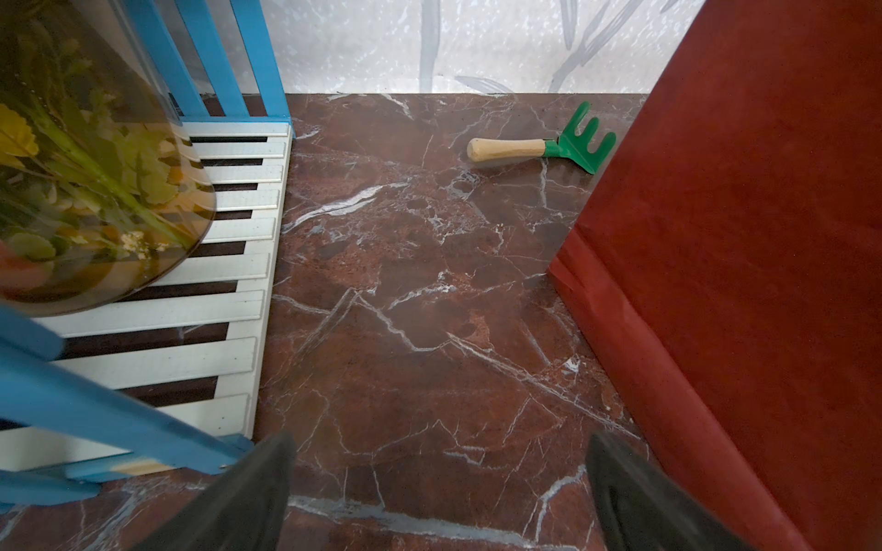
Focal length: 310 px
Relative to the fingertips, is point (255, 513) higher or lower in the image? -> Lower
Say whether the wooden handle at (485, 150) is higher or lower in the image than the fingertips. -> Higher
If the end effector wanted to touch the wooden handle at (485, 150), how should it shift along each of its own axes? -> 1.9 in right / 2.0 in up / 10.8 in forward
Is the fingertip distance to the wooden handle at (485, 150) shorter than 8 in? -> No
